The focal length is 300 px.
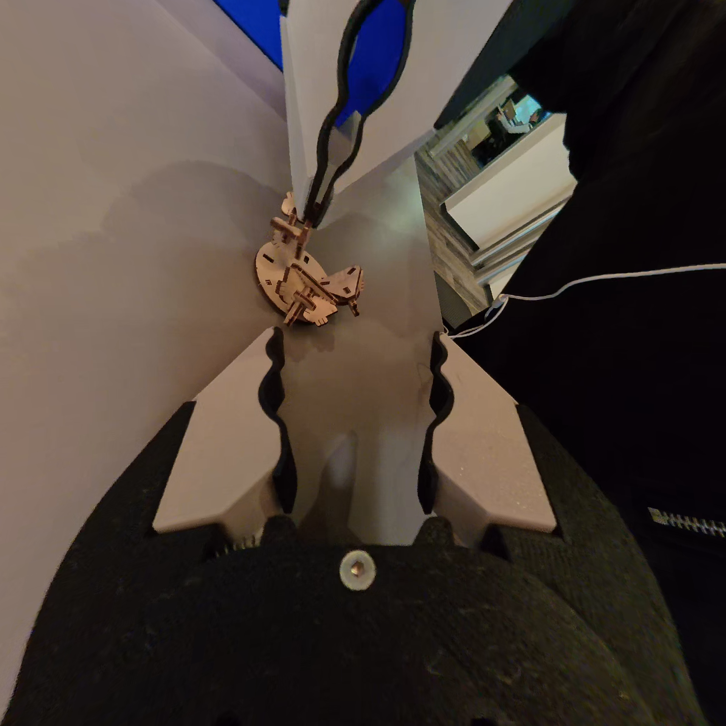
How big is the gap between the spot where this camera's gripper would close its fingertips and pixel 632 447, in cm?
18.1

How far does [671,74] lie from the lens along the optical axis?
21.0 centimetres

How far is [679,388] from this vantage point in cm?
16.8

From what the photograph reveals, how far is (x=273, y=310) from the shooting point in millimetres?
164

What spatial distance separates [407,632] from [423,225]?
0.404 m

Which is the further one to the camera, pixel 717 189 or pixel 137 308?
pixel 717 189

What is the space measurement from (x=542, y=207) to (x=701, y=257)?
3129 mm

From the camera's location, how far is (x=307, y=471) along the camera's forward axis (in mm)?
144

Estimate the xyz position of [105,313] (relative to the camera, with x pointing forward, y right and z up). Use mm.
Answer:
(110, -93, 18)

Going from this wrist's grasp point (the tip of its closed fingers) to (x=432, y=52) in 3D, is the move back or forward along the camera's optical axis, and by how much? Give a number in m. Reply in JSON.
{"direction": "back", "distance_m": 0.056}

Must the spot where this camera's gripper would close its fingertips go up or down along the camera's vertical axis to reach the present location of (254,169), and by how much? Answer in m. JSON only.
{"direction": "up", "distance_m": 0.109}

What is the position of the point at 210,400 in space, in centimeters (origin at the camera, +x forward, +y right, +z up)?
(9.1, -4.5, -1.1)

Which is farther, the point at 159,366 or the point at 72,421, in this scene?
the point at 159,366

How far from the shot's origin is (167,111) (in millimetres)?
162

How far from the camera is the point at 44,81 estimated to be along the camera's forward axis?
0.123 metres

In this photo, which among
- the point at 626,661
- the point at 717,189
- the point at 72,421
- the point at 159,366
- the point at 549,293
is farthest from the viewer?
the point at 549,293

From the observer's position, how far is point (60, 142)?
0.391ft

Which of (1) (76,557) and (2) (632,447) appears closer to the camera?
(1) (76,557)

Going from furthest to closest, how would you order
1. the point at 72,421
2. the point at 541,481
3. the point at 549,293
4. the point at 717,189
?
the point at 549,293 → the point at 717,189 → the point at 72,421 → the point at 541,481

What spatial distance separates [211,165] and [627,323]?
26.1 cm

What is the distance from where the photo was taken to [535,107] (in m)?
3.751

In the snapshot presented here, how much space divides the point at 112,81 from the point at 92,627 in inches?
8.46

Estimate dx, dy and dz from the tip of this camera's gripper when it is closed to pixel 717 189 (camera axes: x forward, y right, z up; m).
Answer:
(0.014, 0.194, 0.081)

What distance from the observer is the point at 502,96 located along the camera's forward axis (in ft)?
9.557

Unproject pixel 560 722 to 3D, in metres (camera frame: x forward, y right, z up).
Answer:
(0.037, 0.024, -0.043)

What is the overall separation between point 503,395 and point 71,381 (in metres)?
0.136

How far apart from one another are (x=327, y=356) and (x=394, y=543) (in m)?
0.110
